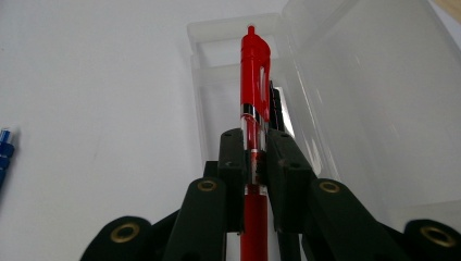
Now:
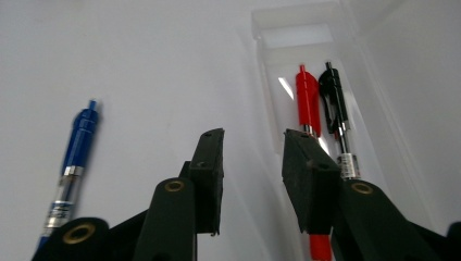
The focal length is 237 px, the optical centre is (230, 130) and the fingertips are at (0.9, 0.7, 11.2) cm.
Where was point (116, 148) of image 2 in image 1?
[34, 184]
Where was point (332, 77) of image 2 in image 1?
[272, 99]
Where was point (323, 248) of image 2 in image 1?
out of view
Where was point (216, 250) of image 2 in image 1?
out of view
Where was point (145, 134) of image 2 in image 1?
[68, 166]
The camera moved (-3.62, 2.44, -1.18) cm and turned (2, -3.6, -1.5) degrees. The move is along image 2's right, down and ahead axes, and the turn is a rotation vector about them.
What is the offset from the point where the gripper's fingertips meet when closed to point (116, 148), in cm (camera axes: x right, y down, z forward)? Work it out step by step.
In image 1: (34, 184)
Lens distortion: small
Without the rotation = (34, 184) rotated by (-2, 3.6, 1.5) degrees = (55, 185)
Shift in x = 55 - 116 = -61 px
Pixels from centre = 55 - 230 = -175 px
Depth = (focal length × move right - pixels from centre × move ahead) / shift = (237 × (-3.62) - (-175) × (-1.18)) / (-61) = (-857.94 - 206.5) / (-61) = -1064.44 / (-61) = 17.4 cm
Right of the camera = (x - centre x) × depth / focal length = (116 - 230) × 17.4 / 237 = -8.4 cm
Down from the camera = (y - centre y) × depth / focal length = (148 - 130) × 17.4 / 237 = 1.3 cm
From the fingertips = (right, down, depth) - fingertips = (-8.4, 1.3, 17.4) - (0.9, 0.7, 11.2) = (-9.3, 0.6, 6.2) cm
Between the fingers? no
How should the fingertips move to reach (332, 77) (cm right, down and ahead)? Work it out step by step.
In image 1: (272, 99)
Lens distortion: small
Without the rotation = (272, 99) rotated by (-2, 3.6, 1.5) degrees = (288, 108)
Shift in x = 288 - 332 = -44 px
Pixels from centre = 288 - 230 = 58 px
Depth = (focal length × move right - pixels from centre × move ahead) / shift = (237 × (-3.62) - 58 × (-1.18)) / (-44) = (-857.94 - (-68.44)) / (-44) = -789.5 / (-44) = 17.9 cm
Right of the camera = (x - centre x) × depth / focal length = (332 - 230) × 17.9 / 237 = 7.7 cm
Down from the camera = (y - centre y) × depth / focal length = (77 - 130) × 17.9 / 237 = -4.0 cm
From the fingertips = (right, down, depth) - fingertips = (7.7, -4.0, 17.9) - (0.9, 0.7, 11.2) = (6.8, -4.7, 6.7) cm
Between the fingers? no
